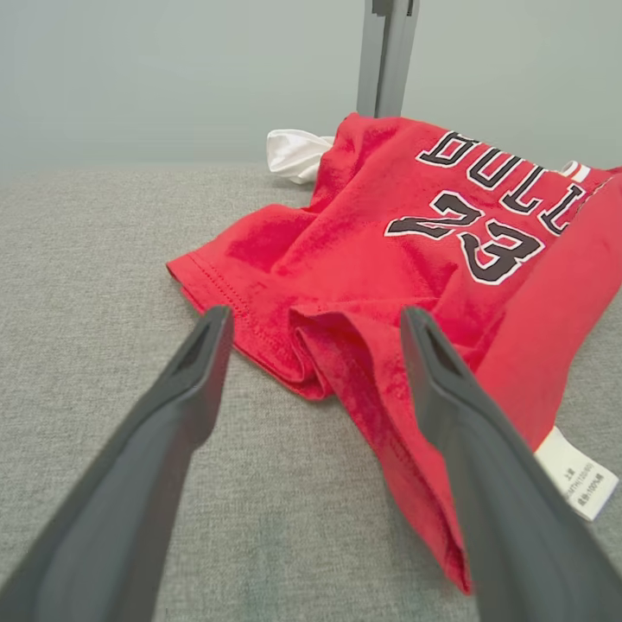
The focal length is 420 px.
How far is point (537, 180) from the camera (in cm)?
32.6
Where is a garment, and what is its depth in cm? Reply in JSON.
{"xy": [466, 234], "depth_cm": 27.9}
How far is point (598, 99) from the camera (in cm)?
70.7
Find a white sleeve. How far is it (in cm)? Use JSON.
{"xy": [298, 148], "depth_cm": 33.8}
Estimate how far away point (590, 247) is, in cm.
23.1
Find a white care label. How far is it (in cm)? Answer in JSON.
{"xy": [586, 482], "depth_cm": 17.0}
